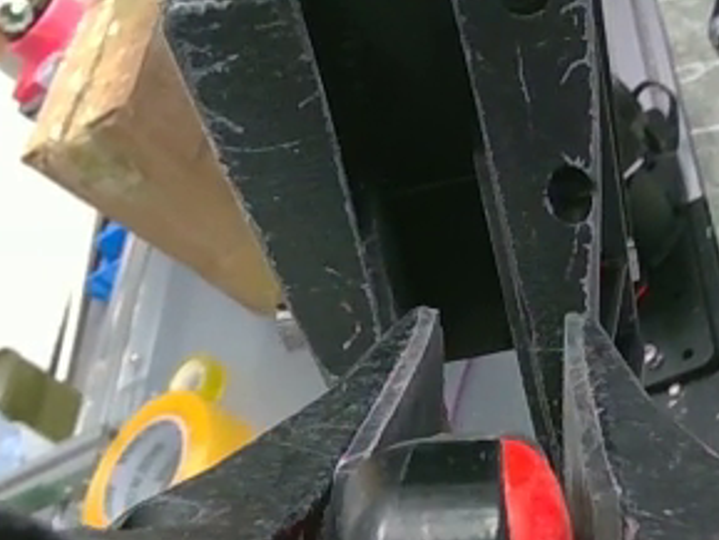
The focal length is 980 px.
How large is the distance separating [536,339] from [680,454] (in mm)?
69

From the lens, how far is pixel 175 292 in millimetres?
902

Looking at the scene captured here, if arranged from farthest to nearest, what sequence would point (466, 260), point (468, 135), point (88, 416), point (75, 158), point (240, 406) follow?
point (88, 416)
point (240, 406)
point (75, 158)
point (466, 260)
point (468, 135)

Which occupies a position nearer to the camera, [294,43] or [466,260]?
[294,43]

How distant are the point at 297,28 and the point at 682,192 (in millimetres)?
462

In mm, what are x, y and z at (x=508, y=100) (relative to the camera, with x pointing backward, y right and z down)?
(-152, 24, -27)

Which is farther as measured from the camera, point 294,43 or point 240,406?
point 240,406

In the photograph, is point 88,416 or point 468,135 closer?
point 468,135

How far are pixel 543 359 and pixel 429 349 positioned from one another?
0.096ft

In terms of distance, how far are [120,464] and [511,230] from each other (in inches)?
25.02

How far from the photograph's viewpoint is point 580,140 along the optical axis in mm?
153

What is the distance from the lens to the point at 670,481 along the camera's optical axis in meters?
0.083

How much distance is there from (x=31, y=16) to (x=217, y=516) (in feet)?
4.307

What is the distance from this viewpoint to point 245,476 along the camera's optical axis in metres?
0.091

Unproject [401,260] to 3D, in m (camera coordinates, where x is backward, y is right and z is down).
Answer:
(-0.190, 0.009, -0.002)

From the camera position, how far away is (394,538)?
8.3 centimetres

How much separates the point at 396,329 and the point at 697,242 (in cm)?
44.0

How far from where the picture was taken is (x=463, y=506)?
0.084 meters

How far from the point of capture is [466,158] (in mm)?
180

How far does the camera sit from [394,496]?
8.6cm

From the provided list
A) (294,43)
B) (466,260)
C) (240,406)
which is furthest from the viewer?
(240,406)

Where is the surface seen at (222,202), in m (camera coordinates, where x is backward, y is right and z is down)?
(-0.673, -0.088, -0.045)

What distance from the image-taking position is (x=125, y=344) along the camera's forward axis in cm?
91.5
